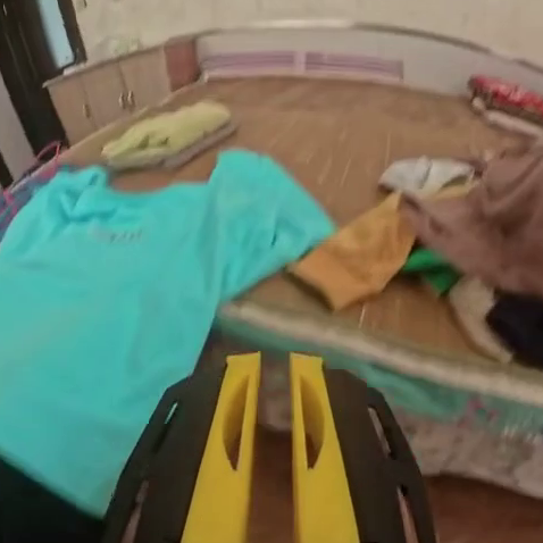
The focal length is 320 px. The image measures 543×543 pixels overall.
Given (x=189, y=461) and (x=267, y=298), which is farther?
(x=267, y=298)

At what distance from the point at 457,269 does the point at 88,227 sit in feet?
1.917

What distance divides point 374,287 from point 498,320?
158 mm

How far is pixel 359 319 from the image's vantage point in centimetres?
36.6

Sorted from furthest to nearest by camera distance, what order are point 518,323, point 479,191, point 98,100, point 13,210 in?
1. point 98,100
2. point 13,210
3. point 479,191
4. point 518,323

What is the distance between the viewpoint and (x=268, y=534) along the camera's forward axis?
555 millimetres

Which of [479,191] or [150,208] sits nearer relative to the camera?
[479,191]

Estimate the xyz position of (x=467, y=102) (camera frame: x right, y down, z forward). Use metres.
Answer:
(1.019, -0.964, 1.459)

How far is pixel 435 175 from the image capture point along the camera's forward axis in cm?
51.4

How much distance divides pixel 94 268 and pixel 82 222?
178 millimetres

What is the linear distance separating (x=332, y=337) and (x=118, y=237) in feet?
1.228

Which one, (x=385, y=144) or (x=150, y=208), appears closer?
(x=150, y=208)

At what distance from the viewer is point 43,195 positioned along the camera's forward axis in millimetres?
617

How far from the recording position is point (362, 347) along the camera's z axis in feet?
1.125

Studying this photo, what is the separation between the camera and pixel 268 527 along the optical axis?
1.858 feet

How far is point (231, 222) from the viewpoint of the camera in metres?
0.478

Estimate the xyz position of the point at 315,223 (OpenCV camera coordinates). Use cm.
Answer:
(6.7, -7.6, 50.0)

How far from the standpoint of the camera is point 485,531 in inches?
19.43

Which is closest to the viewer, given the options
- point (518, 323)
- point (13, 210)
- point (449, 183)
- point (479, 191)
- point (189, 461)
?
point (189, 461)

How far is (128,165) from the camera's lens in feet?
2.518

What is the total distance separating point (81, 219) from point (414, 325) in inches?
23.66

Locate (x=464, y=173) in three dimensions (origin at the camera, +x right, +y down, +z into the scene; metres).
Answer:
(0.328, -0.187, 0.501)

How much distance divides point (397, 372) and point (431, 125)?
104.8 cm
